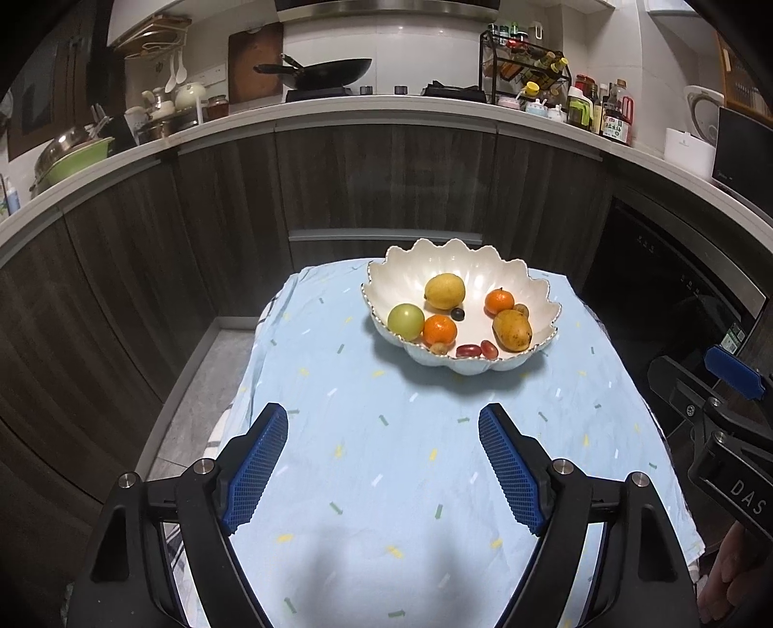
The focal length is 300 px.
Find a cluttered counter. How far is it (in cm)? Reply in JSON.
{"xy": [387, 104], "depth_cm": 56.4}
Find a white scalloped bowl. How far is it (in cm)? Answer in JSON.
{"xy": [483, 264], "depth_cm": 48.6}
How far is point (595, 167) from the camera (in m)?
0.62
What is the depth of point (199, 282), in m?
0.93
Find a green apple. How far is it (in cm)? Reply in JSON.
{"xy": [406, 320], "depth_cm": 36.3}
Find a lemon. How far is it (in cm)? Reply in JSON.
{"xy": [445, 291], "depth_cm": 41.7}
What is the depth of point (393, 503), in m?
0.24
